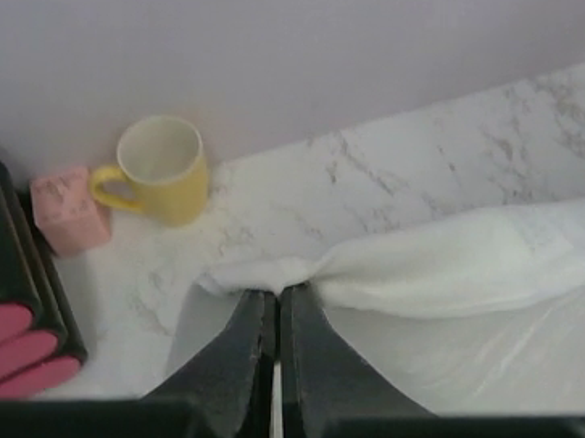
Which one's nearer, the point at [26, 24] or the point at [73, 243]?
the point at [26, 24]
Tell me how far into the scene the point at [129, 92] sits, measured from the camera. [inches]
22.8 inches
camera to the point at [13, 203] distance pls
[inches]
21.8 inches
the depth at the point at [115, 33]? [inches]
20.4 inches
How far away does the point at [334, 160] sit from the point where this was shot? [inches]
28.0 inches
